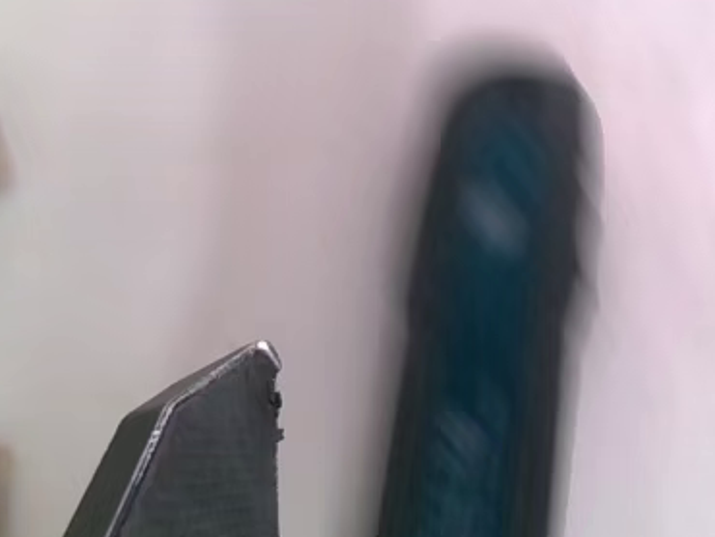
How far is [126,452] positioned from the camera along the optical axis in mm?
80

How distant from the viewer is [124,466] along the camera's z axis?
3.08 inches

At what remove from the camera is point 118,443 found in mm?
82

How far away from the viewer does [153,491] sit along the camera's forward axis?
0.08 meters
